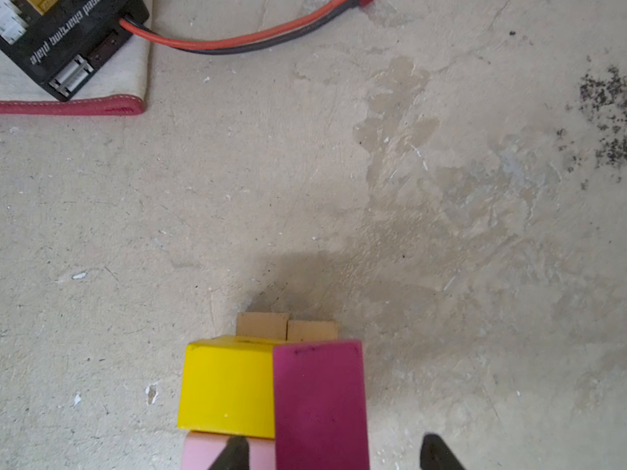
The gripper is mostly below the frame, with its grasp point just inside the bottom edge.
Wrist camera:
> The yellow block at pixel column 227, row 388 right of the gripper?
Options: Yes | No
No
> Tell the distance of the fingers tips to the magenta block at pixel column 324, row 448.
0.4 in.
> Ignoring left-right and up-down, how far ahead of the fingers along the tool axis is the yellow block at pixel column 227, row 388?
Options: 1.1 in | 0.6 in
1.1 in
